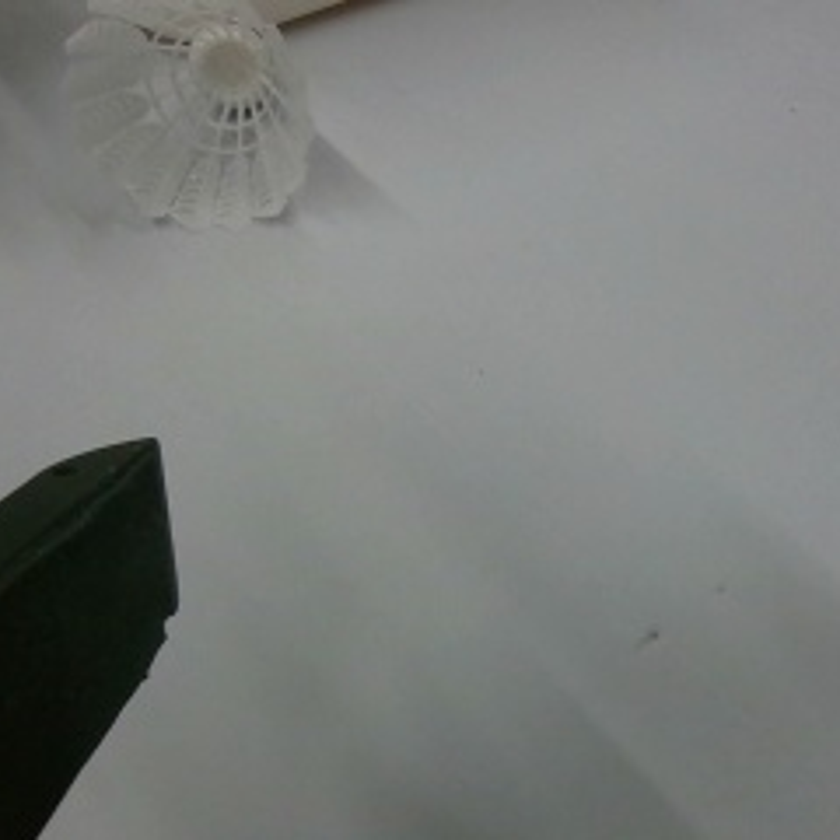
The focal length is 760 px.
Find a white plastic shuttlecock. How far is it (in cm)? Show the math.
Location: (183, 89)
Opposite edges: (75, 113), (306, 113)
Apparent size = 306 - 75 = 231 px
Real size: about 6.4 cm
Depth = focal length * real size / apparent size = 760 * 6.4 / 231 = 21.1 cm
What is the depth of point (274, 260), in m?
0.207
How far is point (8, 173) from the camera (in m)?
0.229
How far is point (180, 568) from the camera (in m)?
0.153
